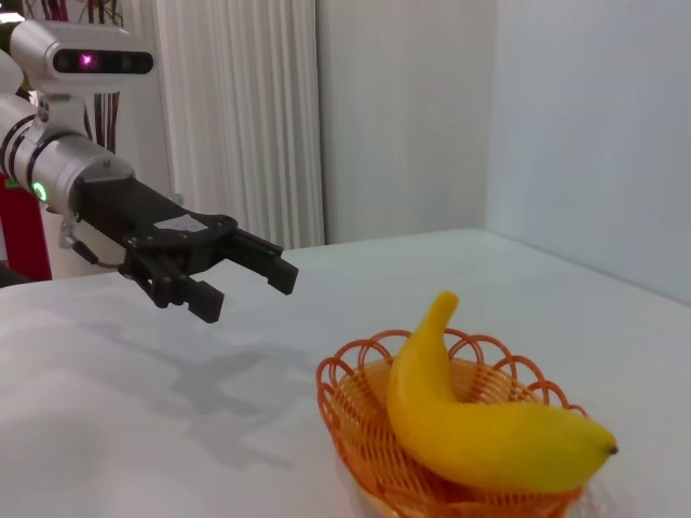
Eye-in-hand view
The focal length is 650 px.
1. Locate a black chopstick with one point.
I can't find the black chopstick in this picture.
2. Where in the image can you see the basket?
(362, 422)
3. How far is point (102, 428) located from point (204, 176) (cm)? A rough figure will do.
It's about 133 centimetres.
